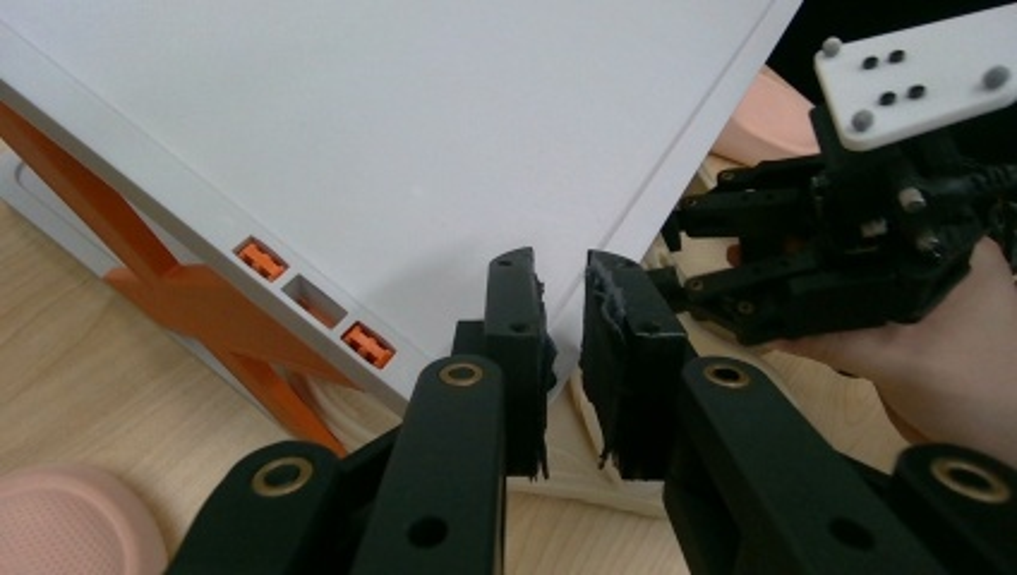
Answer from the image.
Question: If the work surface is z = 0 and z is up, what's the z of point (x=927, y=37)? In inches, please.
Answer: Around 7.9 in

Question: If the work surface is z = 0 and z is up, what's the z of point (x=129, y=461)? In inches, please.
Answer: Around 0.0 in

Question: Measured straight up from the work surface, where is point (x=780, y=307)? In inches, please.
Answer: Around 4.8 in

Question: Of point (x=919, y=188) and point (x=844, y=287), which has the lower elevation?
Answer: Point (x=844, y=287)

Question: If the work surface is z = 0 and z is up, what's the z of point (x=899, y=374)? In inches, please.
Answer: Around 4.6 in

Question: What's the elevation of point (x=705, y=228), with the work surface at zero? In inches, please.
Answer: Around 4.0 in

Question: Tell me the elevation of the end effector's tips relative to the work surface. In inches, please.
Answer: Around 6.7 in

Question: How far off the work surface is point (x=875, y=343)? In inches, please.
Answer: Around 4.8 in

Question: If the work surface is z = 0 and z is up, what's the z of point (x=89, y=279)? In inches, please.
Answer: Around 0.0 in

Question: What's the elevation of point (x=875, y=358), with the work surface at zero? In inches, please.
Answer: Around 4.6 in

